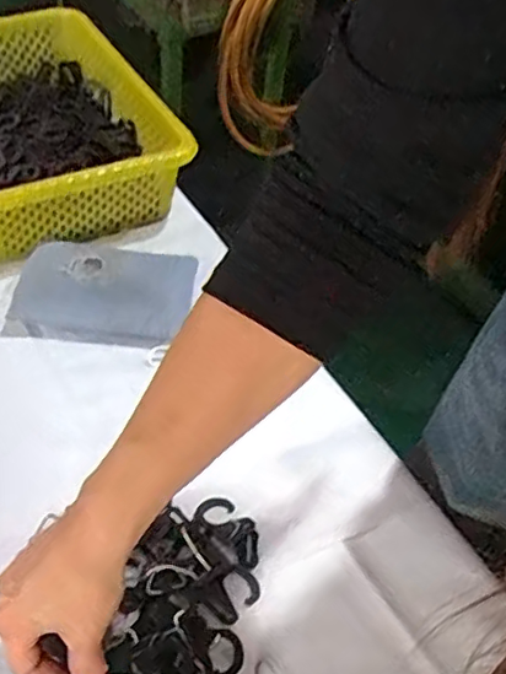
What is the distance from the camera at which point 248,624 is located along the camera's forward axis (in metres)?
0.473

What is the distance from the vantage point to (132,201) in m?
0.749

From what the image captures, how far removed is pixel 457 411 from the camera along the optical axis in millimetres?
551

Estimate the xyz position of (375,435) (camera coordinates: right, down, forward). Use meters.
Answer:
(0.104, 0.088, 0.604)

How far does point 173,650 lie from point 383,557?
0.177m

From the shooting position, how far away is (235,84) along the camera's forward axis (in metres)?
1.546

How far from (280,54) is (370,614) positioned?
139.4 cm

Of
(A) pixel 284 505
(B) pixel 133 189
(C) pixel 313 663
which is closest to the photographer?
(C) pixel 313 663

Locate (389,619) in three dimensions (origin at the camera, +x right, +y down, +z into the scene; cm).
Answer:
(9.9, 20.5, 48.7)

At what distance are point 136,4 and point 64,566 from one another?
6.397ft

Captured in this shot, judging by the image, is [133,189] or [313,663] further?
[133,189]

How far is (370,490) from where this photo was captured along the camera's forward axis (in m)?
0.566

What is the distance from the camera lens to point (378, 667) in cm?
46.0

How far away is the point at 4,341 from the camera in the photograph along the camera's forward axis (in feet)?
2.113

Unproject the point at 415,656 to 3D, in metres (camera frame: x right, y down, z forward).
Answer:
(0.113, 0.222, 0.464)

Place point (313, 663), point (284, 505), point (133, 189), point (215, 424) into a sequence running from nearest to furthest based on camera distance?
point (215, 424) < point (313, 663) < point (284, 505) < point (133, 189)

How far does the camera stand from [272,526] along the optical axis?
534 millimetres

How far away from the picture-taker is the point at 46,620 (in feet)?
1.108

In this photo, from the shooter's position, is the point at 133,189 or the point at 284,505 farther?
the point at 133,189

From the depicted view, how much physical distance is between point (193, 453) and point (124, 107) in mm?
610

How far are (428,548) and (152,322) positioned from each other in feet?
1.051

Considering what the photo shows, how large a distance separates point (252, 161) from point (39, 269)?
40.67 inches
